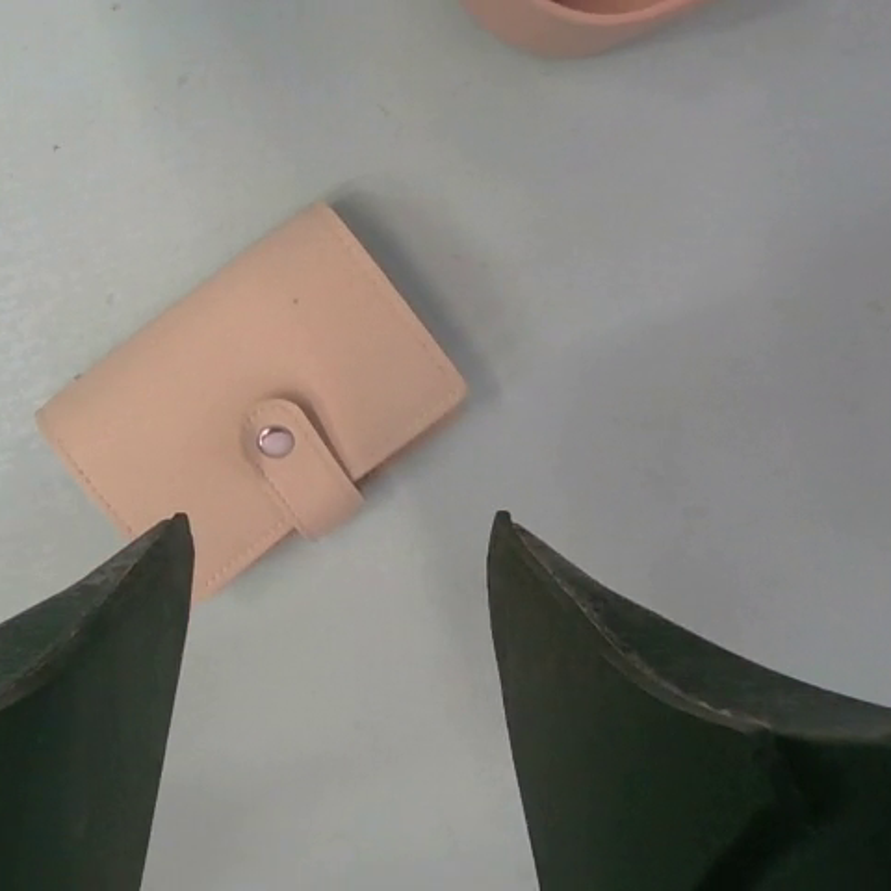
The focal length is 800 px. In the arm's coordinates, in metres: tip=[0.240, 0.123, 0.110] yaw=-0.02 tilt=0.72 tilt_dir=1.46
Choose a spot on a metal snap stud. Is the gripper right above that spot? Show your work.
Metal snap stud: at (277, 440)
Going straight down, the gripper lands at: (316, 456)
Gap right in the image ≈ -0.011 m
Gap up in the image ≈ 0.005 m
Image right, in the arm's axes = (cos(yaw), sin(yaw)) = (cos(-0.02), sin(-0.02)) = (1.000, -0.020)
Image up, in the arm's axes = (-sin(yaw), cos(yaw)) = (0.020, 1.000)
Move = gap right · image right + gap up · image up = -0.011 · (1.000, -0.020) + 0.005 · (0.020, 1.000) = (-0.011, 0.005) m
New position = tip + move = (0.240, 0.123) + (-0.011, 0.005) = (0.229, 0.128) m
Distance to move = √((-0.011)² + 0.005²) = 0.012 m
Lined up (within 0.02 m)? 0.012 < 0.02, so yes
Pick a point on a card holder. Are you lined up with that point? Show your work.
Card holder: at (227, 426)
Going straight down, the gripper lands at: (316, 456)
Gap right in the image ≈ -0.025 m
Gap up in the image ≈ 0.009 m
Image right, in the arm's axes = (cos(yaw), sin(yaw)) = (cos(-0.02), sin(-0.02)) = (1.000, -0.020)
Image up, in the arm's axes = (-sin(yaw), cos(yaw)) = (0.020, 1.000)
Move = gap right · image right + gap up · image up = -0.025 · (1.000, -0.020) + 0.009 · (0.020, 1.000) = (-0.025, 0.009) m
New position = tip + move = (0.240, 0.123) + (-0.025, 0.009) = (0.215, 0.132) m
Distance to move = √((-0.025)² + 0.009²) = 0.027 m
Lined up (within 0.02 m)? 0.027 ≥ 0.02, so no
